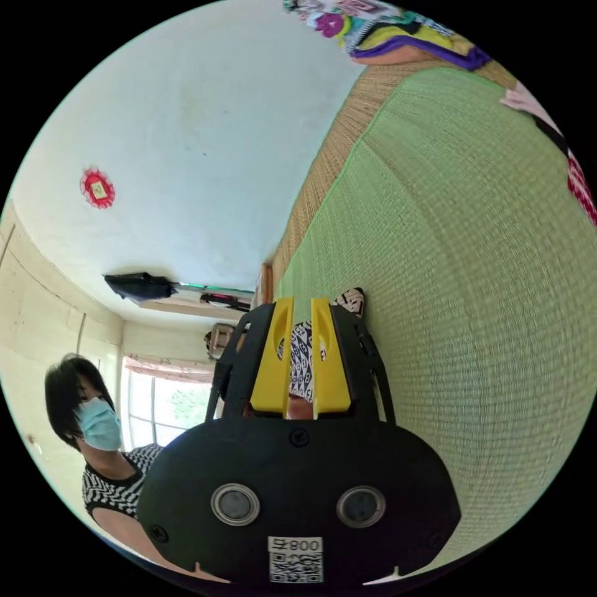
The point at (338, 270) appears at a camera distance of 350 mm.
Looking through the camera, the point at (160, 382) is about 2696 mm away.
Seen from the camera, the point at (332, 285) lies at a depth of 372 mm.
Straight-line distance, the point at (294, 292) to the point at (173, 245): 949 mm.
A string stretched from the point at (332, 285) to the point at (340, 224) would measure 135 mm.
